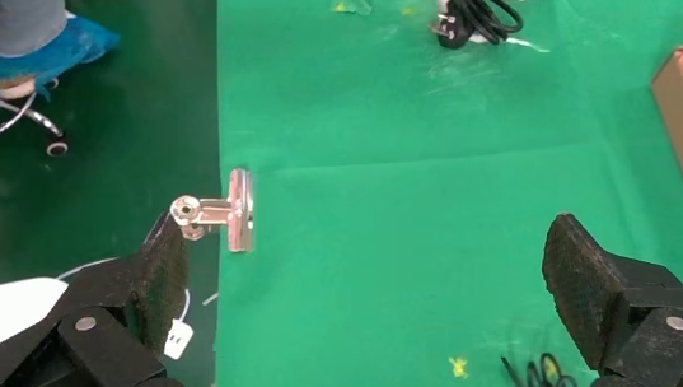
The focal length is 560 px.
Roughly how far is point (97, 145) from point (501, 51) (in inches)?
43.09

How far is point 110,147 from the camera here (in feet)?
4.39

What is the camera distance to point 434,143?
49.2 centimetres

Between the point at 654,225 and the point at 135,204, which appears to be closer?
the point at 654,225

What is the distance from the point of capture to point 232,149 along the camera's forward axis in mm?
488

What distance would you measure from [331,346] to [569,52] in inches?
14.23

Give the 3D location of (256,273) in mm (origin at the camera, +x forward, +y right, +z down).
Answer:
(435, -67, 63)

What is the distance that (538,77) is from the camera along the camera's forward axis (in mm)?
527

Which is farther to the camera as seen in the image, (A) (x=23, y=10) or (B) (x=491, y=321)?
(A) (x=23, y=10)

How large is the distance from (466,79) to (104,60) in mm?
1235

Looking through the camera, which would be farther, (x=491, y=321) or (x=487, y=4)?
(x=487, y=4)

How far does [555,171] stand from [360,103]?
18.0 centimetres

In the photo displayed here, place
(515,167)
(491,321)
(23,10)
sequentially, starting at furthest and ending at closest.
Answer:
(23,10), (515,167), (491,321)

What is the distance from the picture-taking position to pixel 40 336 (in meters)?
0.10

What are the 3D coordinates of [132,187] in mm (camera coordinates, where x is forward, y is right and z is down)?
(1283, -488, -13)

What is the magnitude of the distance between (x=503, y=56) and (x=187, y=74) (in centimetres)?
109.5

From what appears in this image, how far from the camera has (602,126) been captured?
500 mm

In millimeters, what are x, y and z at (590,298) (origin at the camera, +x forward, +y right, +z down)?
(123, 55, 23)

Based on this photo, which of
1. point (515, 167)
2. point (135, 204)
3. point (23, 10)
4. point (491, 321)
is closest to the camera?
point (491, 321)

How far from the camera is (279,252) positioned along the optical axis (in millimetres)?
444

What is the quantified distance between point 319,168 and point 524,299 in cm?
19.6

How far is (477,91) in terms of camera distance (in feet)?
1.70

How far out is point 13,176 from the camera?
1298 mm
